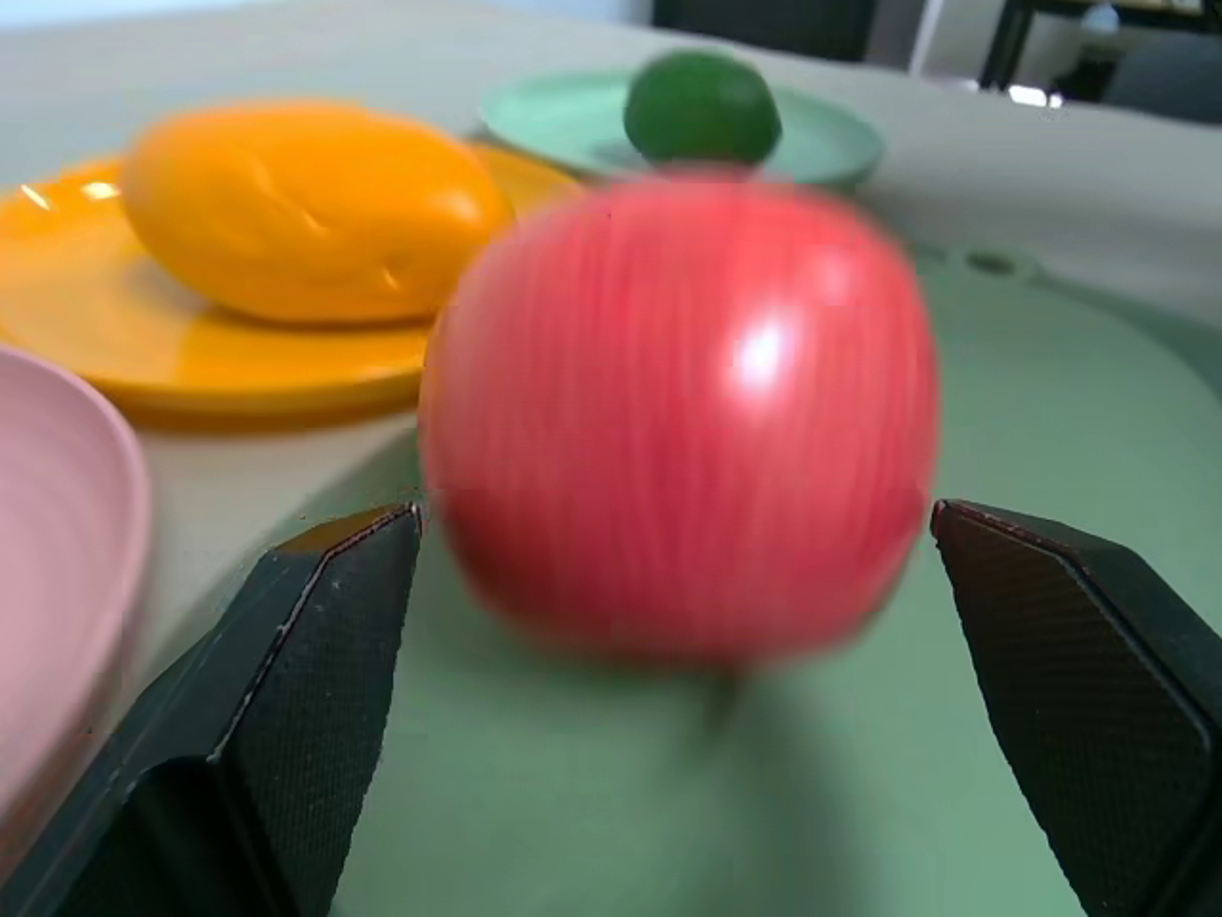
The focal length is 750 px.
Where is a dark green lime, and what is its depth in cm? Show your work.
Position in the image: (701, 106)
Opposite edges: (627, 106), (776, 106)
Span in pixels = 776 - 627 = 149 px
True span ≈ 6.2 cm
Distance from the camera = focal length · true span / span in pixels = 750 · 6.2 / 149 = 31.2 cm
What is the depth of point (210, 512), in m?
0.156
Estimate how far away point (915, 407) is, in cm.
10.0
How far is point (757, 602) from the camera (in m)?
0.093
